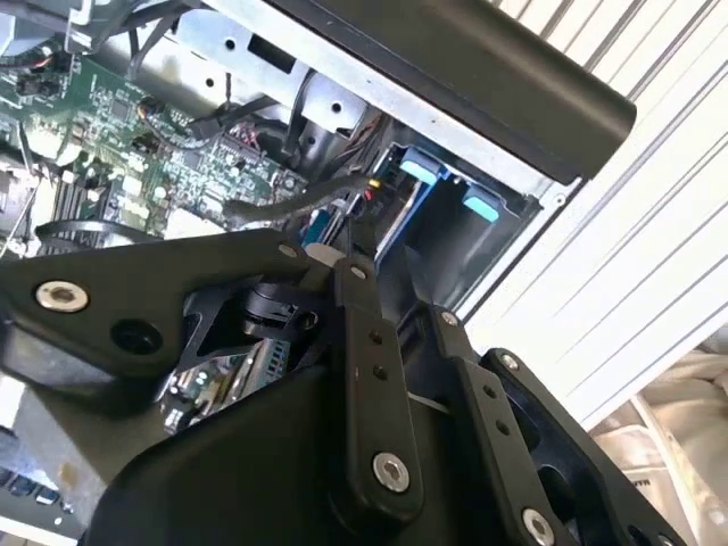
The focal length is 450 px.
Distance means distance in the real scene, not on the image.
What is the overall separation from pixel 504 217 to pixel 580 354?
0.883 feet

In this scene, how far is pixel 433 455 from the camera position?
79 millimetres

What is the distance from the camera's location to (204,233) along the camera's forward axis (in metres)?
0.360

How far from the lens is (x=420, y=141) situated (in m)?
0.191

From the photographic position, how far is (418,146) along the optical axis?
0.189m

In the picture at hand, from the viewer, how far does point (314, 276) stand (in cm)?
11.3

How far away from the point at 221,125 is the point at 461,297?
0.198 m

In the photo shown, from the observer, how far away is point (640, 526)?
3.05 inches

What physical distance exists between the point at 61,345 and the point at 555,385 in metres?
0.471

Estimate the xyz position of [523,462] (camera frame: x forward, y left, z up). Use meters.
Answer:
(0.076, -0.027, -0.032)

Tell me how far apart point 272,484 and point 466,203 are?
0.156 meters

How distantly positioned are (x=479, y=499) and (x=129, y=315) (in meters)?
0.061

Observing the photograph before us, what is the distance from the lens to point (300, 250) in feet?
0.369

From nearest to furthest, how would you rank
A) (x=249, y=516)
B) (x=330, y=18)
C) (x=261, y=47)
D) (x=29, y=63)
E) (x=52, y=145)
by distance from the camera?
(x=249, y=516) → (x=330, y=18) → (x=261, y=47) → (x=29, y=63) → (x=52, y=145)

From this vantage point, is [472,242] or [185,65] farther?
[185,65]

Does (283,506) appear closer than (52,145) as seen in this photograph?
Yes

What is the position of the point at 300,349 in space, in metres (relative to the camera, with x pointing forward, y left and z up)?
(0.108, 0.015, -0.019)

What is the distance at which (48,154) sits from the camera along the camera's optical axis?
34.0 cm

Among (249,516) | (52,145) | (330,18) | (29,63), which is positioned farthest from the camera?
(52,145)

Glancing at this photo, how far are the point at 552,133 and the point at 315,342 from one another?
0.125 meters

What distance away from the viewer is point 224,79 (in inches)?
12.54

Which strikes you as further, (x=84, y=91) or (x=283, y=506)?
(x=84, y=91)

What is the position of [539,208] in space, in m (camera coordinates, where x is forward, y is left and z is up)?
(0.188, -0.074, 0.027)
